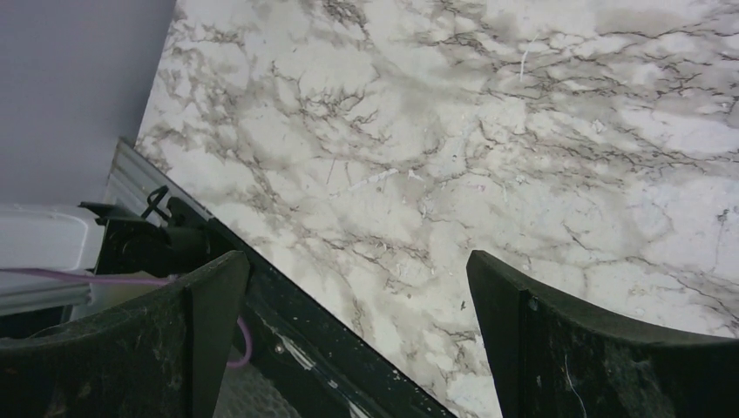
Is it point (641,43) or point (685,399) that's farther from the camera? Return JSON.
=> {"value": "point (641,43)"}
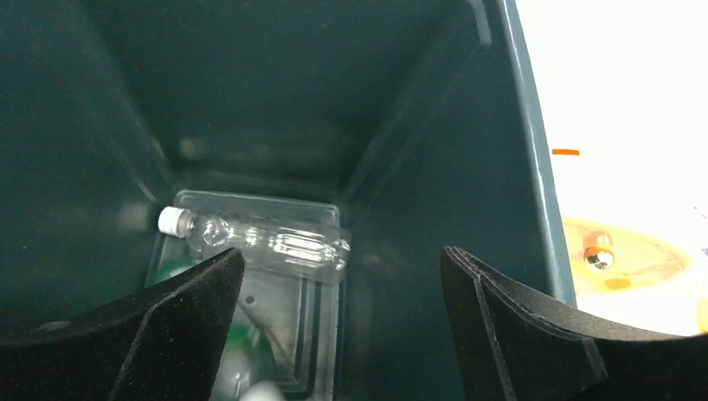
Is it point (281,223) or point (233,36) that's farther from the camera? Return JSON.
=> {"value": "point (281,223)"}
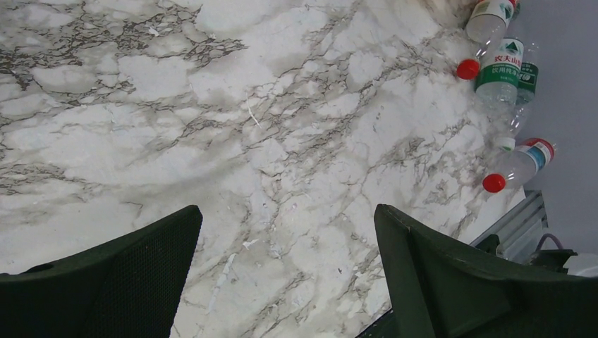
Is it point (398,18) or point (437,294) that's farther from the camera? Return JSON.
=> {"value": "point (398,18)"}
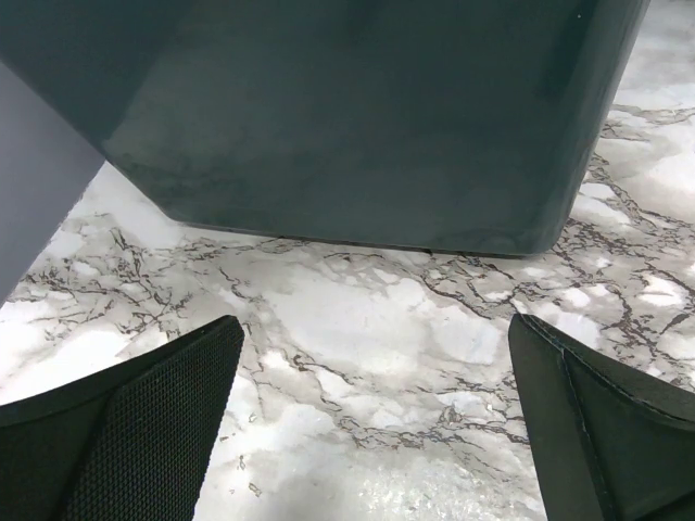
Is it point (645,278) or point (267,83) that's farther from the camera? Return JSON.
=> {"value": "point (645,278)"}
